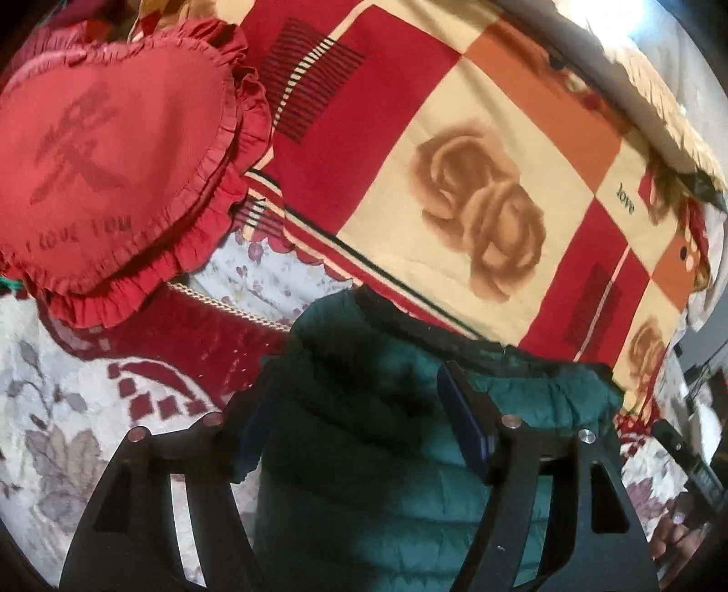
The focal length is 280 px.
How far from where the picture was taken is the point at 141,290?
237 millimetres

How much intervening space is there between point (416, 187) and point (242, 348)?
0.837ft

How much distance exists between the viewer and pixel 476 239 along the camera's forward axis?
0.298 m

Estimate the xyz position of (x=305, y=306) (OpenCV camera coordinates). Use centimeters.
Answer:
(-6.2, 0.8, 31.1)

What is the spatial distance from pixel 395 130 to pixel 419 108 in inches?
1.57

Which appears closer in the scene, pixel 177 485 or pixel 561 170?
pixel 177 485

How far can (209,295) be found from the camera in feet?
0.976

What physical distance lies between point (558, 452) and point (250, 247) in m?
0.309

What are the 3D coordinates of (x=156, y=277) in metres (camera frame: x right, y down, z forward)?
(-0.225, -0.024, 0.251)

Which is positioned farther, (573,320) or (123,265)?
(573,320)

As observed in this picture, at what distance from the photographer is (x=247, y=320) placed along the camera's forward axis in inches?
11.94

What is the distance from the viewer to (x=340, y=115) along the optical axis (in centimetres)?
24.6

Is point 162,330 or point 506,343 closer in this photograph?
point 162,330

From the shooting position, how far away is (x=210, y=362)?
260mm

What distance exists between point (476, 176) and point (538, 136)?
10.9 centimetres

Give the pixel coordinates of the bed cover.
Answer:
[68, 433]

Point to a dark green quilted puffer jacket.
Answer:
(386, 456)

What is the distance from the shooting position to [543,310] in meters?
0.323

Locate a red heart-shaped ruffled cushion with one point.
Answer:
(113,173)

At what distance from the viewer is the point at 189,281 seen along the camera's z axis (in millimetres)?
287
